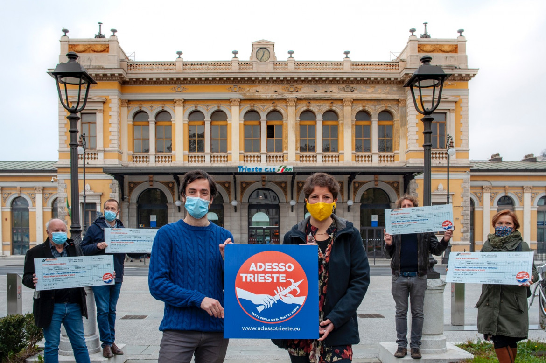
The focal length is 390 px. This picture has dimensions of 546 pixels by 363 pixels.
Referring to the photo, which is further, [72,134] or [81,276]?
[72,134]

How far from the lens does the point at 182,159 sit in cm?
2538

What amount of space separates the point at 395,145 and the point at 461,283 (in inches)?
744

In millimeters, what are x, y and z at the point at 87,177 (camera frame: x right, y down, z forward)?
(-11800, -281, 24578)

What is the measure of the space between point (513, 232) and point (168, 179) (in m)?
22.7

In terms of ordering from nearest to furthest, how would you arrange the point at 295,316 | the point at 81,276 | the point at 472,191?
the point at 295,316, the point at 81,276, the point at 472,191

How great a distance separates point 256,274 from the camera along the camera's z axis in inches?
123

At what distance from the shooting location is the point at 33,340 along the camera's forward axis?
5852mm

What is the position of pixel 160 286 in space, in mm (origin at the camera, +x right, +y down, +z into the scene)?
(-890, 828, 3061)

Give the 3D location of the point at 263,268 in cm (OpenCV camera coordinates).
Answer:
(-8, 70, 311)

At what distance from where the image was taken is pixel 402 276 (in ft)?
18.3

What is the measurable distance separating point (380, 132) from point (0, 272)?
75.7 ft

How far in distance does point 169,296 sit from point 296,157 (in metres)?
22.6

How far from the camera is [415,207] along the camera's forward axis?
5.36 metres

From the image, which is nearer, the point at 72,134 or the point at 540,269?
the point at 72,134

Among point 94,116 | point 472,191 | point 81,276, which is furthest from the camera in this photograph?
point 472,191

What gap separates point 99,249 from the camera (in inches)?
220

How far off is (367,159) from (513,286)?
21.3 metres

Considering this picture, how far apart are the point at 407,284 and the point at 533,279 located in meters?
1.51

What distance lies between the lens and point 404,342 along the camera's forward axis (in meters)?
5.43

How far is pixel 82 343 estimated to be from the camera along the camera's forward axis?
183 inches

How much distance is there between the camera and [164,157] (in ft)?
83.9

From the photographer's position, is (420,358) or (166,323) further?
(420,358)
